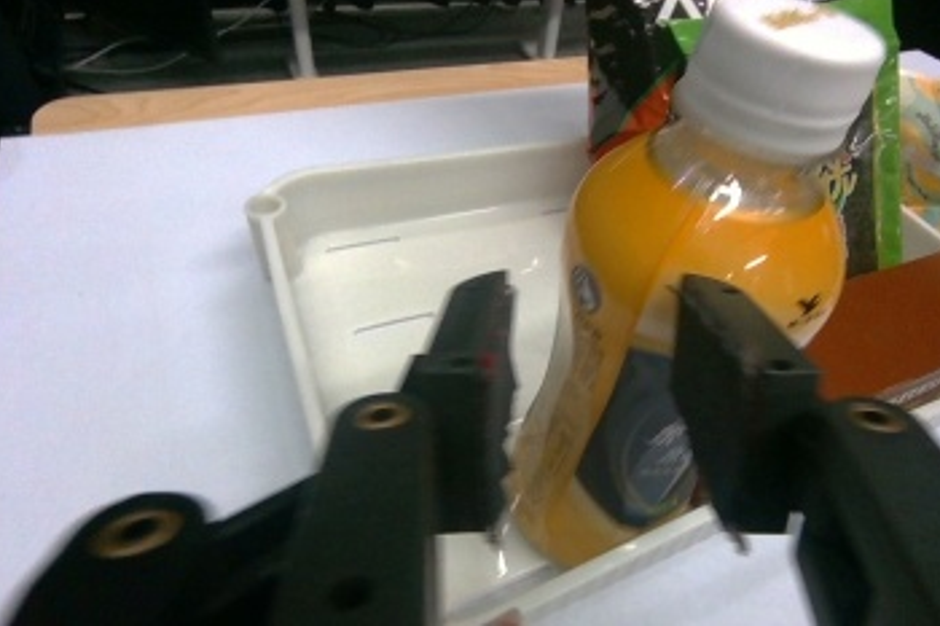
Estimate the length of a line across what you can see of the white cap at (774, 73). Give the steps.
True span ≈ 2.9 cm
Opposite edges: (700, 40), (857, 110)
Span in the image = √((857 − 700)² + (110 − 40)²) = 172 px
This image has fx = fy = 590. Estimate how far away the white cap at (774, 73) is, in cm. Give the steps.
Distance = focal length × true span / span in the image = 590 × 2.9 / 172 = 9.9 cm
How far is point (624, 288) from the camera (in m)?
0.107
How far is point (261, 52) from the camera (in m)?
1.698
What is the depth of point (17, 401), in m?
0.205
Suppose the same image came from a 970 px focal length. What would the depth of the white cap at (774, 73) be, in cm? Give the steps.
Distance = focal length × true span / span in the image = 970 × 2.9 / 172 = 16.4 cm
